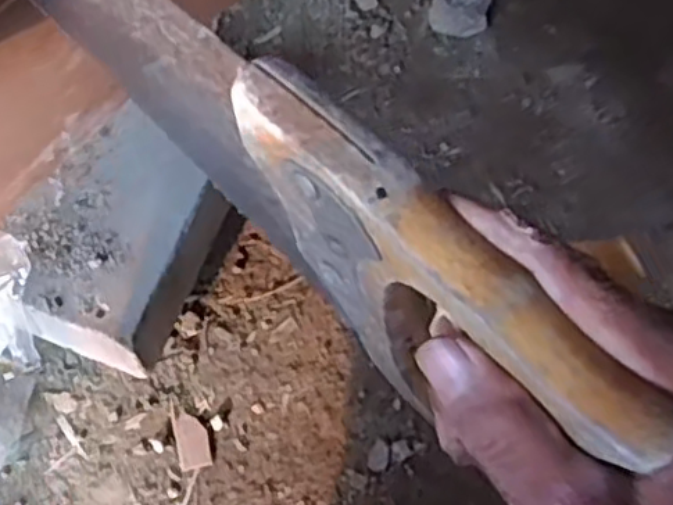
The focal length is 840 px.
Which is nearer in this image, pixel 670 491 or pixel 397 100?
pixel 670 491

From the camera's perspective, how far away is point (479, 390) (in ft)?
0.844

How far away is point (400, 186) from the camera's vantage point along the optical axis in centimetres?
25.5

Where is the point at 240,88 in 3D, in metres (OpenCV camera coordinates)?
(-0.031, -0.053, 0.266)

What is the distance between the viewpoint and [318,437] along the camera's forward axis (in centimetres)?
68.3

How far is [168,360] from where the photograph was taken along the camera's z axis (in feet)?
2.272

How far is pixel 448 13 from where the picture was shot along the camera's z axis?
2.596 ft

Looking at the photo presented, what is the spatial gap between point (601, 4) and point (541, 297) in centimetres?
63.2

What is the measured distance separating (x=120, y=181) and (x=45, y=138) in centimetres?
6.5

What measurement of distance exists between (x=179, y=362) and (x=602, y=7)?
1.634 ft

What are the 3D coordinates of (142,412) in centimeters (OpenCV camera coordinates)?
(-16.2, 13.3, 67.9)

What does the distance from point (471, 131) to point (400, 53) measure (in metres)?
0.098

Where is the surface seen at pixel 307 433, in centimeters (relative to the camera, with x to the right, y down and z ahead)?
(-2.6, 14.7, 68.4)

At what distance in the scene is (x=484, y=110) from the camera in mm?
788

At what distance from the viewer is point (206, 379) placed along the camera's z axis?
2.274ft

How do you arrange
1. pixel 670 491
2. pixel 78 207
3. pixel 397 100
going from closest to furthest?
1. pixel 670 491
2. pixel 78 207
3. pixel 397 100

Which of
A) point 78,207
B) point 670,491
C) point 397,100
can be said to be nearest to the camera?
point 670,491

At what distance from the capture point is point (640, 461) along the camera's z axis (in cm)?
24.1

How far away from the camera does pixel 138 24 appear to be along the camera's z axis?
31.2 cm

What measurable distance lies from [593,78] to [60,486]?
0.577m

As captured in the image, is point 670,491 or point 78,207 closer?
point 670,491

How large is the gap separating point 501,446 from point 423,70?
587mm
